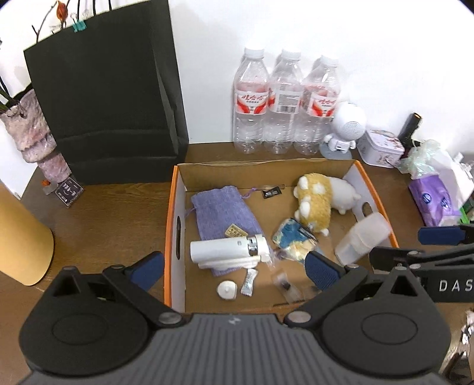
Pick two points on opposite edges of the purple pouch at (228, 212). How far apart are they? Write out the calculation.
True size ≈ 8.8 cm
Edges: (196, 220), (249, 208)
Apparent size = √((249 - 196)² + (220 - 208)²) = 54 px
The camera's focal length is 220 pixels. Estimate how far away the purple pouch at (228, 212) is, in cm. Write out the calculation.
Distance from the camera = focal length · true size / apparent size = 220 · 8.8 / 54 = 35.9 cm
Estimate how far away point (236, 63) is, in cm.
34.4
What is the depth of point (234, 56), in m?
0.333
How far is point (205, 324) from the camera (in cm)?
5.7
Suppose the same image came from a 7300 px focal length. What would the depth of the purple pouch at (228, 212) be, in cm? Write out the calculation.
Distance from the camera = focal length · true size / apparent size = 7300 · 8.8 / 54 = 1189.6 cm
